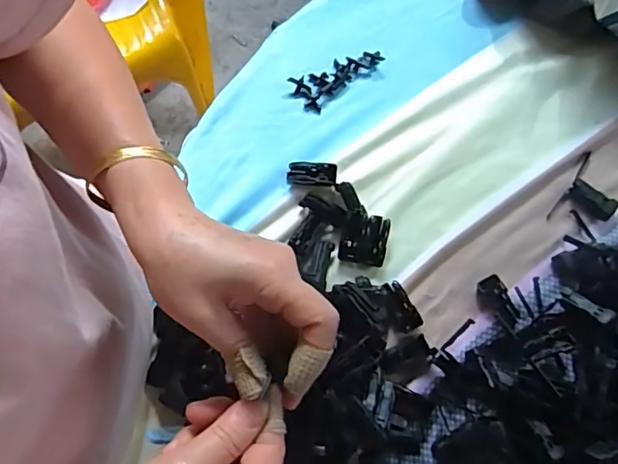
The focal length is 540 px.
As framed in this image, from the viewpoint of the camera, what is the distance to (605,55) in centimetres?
59.9

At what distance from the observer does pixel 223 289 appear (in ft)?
0.844

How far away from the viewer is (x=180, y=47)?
3.481 feet

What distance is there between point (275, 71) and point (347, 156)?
0.122 m

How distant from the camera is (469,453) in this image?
0.481 meters

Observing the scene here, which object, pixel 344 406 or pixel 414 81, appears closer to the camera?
pixel 344 406

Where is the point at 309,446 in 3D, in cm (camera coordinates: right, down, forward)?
(0.0, 17.2, 43.1)

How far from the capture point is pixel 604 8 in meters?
0.550

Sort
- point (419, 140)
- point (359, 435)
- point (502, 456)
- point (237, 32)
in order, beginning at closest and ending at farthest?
point (359, 435), point (502, 456), point (419, 140), point (237, 32)

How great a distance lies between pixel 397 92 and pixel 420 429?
332 millimetres

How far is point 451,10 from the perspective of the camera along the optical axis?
1.957 ft

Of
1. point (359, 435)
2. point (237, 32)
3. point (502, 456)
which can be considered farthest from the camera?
point (237, 32)

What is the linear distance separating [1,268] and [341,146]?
39.2 centimetres

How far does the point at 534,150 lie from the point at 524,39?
4.93 inches

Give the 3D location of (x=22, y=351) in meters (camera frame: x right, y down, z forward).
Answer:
(-0.117, 0.049, 0.211)

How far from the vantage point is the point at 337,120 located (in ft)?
1.827

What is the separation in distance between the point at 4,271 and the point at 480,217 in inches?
17.57

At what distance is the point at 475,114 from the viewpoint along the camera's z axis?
1.863 feet

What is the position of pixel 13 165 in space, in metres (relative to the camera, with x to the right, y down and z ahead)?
(-0.123, -0.028, 0.215)

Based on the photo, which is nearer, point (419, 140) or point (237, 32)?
point (419, 140)

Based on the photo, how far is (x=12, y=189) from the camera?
0.697ft

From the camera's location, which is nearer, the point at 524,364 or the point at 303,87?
the point at 524,364

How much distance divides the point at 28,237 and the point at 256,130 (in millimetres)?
349
